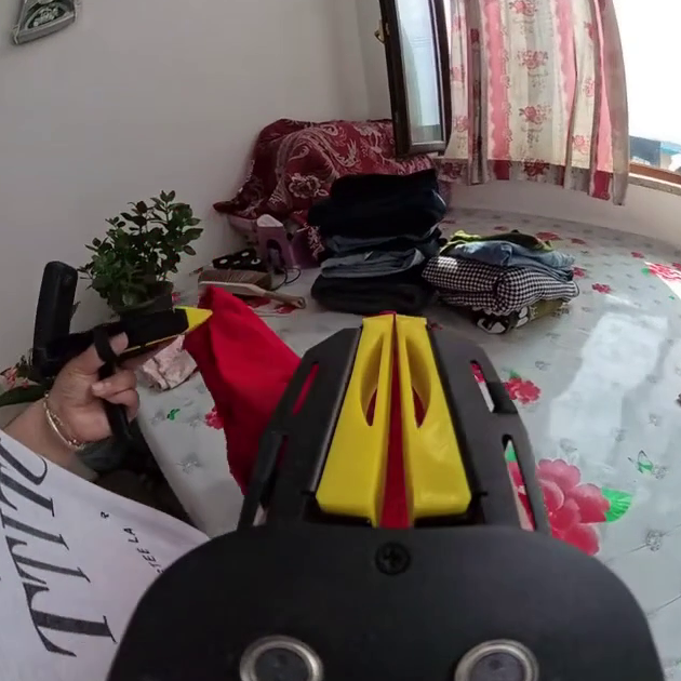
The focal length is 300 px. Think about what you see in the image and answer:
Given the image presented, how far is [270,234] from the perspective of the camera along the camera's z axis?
4.577ft

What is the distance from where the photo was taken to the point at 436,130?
5.747 ft

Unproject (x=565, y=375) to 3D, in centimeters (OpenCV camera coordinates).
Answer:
(56.1, 9.8, 62.3)

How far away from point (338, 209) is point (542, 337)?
75.1cm

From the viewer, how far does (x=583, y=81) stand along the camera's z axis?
96.8cm

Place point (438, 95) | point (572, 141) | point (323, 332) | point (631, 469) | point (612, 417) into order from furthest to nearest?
point (438, 95) → point (572, 141) → point (323, 332) → point (612, 417) → point (631, 469)

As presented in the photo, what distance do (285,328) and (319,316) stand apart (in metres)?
0.124

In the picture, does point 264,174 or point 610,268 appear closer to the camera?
point 610,268

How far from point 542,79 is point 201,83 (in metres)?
1.961

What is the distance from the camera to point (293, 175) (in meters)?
1.338

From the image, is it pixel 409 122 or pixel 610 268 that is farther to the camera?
pixel 409 122

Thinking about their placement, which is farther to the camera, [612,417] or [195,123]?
[195,123]

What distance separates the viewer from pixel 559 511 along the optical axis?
0.378m

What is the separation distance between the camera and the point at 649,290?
83.2 cm

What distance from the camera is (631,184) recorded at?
43.64 inches

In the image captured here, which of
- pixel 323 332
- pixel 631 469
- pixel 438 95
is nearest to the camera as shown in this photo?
pixel 631 469

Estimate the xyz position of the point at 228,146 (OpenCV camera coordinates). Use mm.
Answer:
(-644, -1039, 1401)

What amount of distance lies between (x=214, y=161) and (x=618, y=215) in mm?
2444

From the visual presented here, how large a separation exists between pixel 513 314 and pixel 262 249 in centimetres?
122.1

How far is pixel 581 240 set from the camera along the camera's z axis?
1.317m

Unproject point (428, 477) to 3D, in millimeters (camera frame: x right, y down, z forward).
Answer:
(19, 31, 63)

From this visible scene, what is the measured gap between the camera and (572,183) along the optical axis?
4.411ft

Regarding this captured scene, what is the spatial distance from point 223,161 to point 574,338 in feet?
5.885
